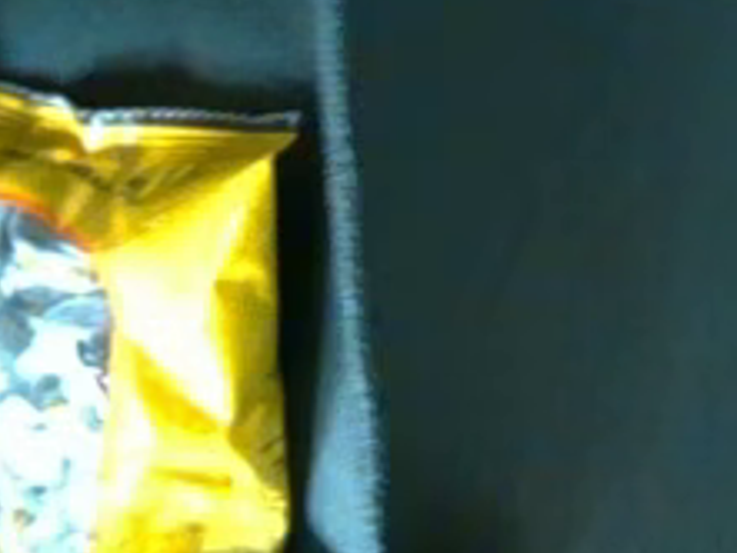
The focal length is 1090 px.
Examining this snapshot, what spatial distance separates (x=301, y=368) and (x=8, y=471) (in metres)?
0.056

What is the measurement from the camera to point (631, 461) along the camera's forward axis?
110 mm

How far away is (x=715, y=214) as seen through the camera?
0.384 feet

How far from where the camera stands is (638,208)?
10.6cm

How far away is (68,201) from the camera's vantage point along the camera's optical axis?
18.9cm

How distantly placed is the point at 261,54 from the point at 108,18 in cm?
4.0

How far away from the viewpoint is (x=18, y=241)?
195mm

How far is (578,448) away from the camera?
4.06 inches

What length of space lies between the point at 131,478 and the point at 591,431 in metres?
0.103

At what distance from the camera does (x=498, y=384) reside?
0.308ft

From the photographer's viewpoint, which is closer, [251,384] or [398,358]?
[398,358]

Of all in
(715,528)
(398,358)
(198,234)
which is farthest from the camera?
(198,234)

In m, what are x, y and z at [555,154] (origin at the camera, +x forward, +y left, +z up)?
(0.096, -0.017, 0.011)

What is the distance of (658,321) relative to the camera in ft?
0.364

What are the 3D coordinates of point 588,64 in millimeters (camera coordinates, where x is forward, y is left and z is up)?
(98, -20, 19)

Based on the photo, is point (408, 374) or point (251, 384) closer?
point (408, 374)

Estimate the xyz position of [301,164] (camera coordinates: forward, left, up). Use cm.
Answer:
(18.2, 1.0, 1.8)

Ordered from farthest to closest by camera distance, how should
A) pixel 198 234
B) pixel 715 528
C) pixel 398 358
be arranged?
pixel 198 234 → pixel 715 528 → pixel 398 358

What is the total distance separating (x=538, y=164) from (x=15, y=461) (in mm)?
139

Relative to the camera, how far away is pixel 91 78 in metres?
0.214

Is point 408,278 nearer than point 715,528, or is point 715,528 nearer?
point 408,278

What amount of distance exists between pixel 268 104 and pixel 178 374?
46 mm
